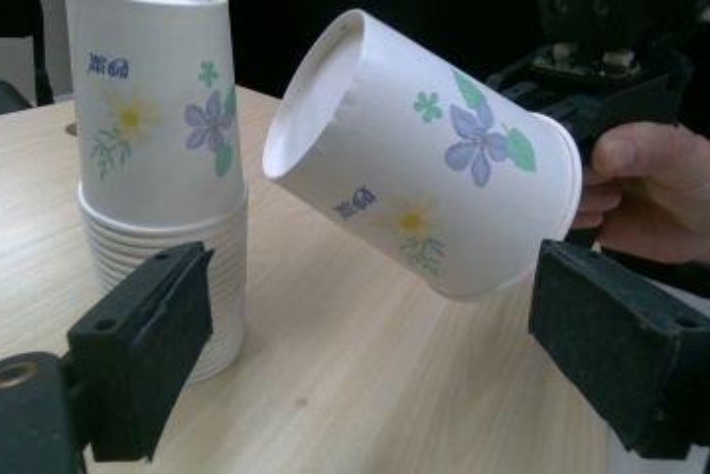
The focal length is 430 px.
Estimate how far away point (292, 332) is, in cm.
26.6
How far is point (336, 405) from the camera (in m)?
0.23
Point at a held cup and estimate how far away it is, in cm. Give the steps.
Pixel: (425, 157)
Opposite edges: (376, 248), (473, 78)
Span in the image = sqrt((473 - 376)**2 + (248 - 78)**2) = 196 px
Actual span ~ 6.5 cm
Distance = focal length * actual span / span in the image = 430 * 6.5 / 196 = 14.3 cm
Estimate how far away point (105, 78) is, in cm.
14.2
